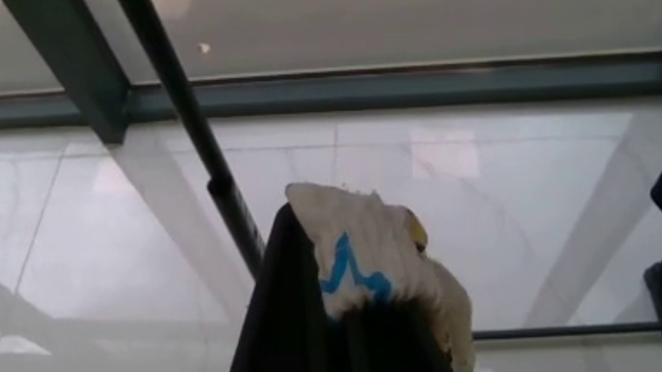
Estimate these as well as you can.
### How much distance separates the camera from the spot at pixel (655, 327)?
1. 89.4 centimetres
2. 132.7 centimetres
2

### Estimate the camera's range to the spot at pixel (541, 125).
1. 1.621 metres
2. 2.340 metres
1

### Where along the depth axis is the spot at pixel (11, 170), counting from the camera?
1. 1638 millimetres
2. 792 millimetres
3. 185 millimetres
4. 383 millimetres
1

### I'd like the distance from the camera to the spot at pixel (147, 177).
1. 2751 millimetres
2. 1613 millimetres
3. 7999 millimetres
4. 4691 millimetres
2

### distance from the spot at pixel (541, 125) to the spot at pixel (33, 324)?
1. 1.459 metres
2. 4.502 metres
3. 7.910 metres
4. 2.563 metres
1

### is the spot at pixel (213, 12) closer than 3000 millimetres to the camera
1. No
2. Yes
2

